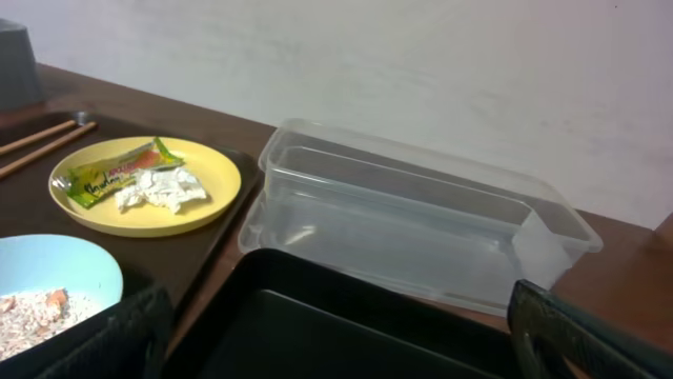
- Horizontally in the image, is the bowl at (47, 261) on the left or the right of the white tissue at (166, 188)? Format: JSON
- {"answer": "left"}
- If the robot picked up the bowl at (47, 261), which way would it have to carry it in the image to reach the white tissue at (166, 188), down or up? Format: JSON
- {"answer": "up"}
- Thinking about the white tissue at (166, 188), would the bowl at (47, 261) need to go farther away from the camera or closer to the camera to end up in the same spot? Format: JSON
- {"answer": "farther"}
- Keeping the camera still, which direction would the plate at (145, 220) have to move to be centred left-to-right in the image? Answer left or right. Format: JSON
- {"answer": "right"}
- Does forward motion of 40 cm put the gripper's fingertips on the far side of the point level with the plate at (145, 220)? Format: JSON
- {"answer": true}
